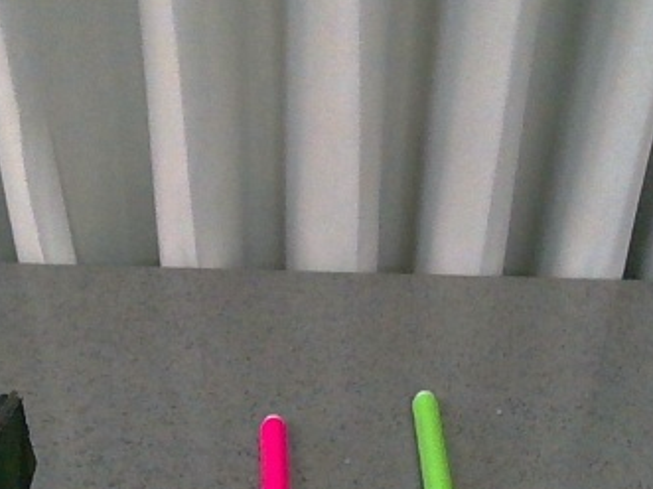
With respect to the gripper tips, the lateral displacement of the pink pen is 0.3 inches to the left.
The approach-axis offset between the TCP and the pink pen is 9.4 inches.
